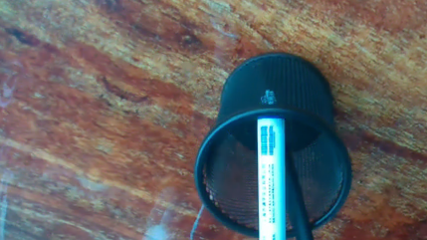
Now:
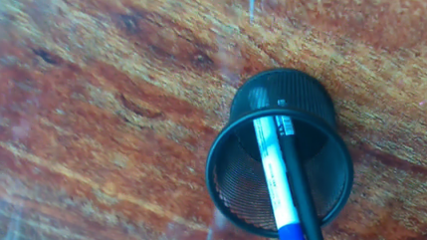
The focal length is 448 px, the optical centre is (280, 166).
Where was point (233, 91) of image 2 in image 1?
[223, 74]
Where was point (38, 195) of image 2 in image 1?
[19, 180]
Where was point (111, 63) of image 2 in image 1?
[91, 43]
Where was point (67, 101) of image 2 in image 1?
[45, 84]
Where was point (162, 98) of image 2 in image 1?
[147, 81]
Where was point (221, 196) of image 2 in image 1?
[211, 197]
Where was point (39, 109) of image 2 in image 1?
[15, 92]
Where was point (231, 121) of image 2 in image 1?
[221, 118]
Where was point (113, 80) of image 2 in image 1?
[94, 61]
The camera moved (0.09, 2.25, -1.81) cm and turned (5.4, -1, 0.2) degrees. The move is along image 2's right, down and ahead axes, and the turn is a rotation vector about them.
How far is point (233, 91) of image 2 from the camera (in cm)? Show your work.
In image 1: (223, 74)
Lens distortion: small
Corrected for the turn = (223, 74) rotated by (-5.4, 1, -0.2) degrees = (231, 118)
Parallax in y = 118 − 91 = 27 px
Pixels from centre = 118 − 166 = -48 px
Depth = (focal length × move down − pixels from centre × move ahead) / parallax = (448 × 2.25 − (-48) × (-1.81)) / 27 = (1008 − 86.88) / 27 = 921.12 / 27 = 34.1 cm
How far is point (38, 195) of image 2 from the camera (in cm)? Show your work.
In image 1: (19, 180)
Lens distortion: small
Corrected for the turn = (19, 180) rotated by (-5.4, 1, -0.2) degrees = (28, 223)
Parallax in y = 223 − 195 = 28 px
Pixels from centre = 223 − 166 = 57 px
Depth = (focal length × move down − pixels from centre × move ahead) / parallax = (448 × 2.25 − 57 × (-1.81)) / 28 = (1008 − (-103.17)) / 28 = 1111.17 / 28 = 39.7 cm
